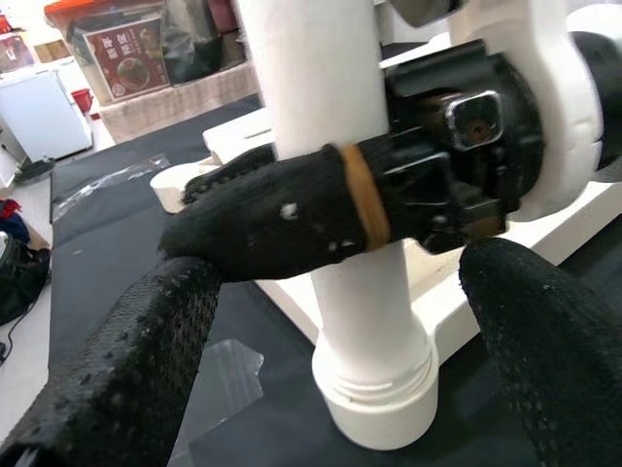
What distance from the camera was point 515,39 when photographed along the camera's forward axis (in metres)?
0.101

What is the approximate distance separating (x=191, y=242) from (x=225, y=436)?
0.160 m

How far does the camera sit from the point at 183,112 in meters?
1.216

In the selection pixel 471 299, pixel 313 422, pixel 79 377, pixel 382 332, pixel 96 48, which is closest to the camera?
pixel 79 377

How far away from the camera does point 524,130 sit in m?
0.096

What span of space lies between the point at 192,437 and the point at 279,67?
204mm

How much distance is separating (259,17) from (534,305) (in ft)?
0.275

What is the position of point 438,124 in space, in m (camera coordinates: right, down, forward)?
(0.029, -0.025, 0.090)

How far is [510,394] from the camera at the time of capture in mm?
79

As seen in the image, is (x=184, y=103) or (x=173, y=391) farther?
(x=184, y=103)

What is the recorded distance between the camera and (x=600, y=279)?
9.54 inches

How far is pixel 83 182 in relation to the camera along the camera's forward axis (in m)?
0.600

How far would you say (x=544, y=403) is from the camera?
6.7 cm

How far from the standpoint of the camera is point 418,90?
101 millimetres

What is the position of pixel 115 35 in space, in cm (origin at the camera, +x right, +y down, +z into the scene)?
(-56.2, -55.9, 110.1)

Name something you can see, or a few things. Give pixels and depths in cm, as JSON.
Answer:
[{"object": "socket", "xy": [374, 409], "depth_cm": 16.2}]

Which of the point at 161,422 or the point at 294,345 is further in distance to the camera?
the point at 294,345

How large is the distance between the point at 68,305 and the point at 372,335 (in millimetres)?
312
